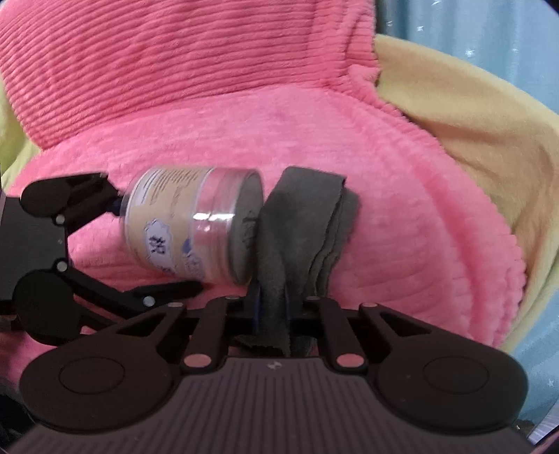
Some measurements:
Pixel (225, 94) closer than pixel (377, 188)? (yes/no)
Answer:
No
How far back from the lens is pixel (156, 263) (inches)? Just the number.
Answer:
6.3
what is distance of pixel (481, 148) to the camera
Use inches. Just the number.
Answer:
10.4
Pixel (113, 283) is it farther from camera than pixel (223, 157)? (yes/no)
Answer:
No
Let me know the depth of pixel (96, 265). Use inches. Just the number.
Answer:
8.2
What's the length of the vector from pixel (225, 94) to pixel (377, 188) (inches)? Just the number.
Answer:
14.8
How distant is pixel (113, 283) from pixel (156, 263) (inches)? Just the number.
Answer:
3.0
